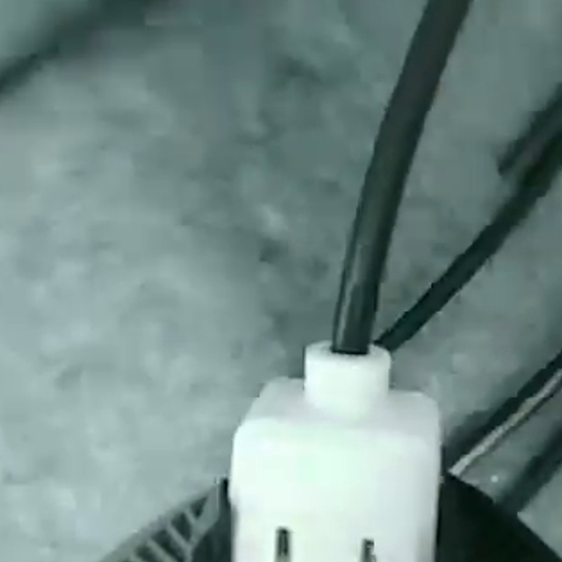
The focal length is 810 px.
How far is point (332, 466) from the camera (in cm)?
11.1
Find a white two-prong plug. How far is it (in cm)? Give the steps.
Position in the image: (335, 468)
Edge pixels: (235, 528), (433, 542)
Size in the image = √((433 - 235)² + (542 - 528)²) = 198 px
Physical size ≈ 2.8 cm
Distance = focal length · physical size / size in the image = 810 · 2.8 / 198 = 11.5 cm
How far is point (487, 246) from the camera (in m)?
0.158
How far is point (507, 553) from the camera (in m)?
0.107
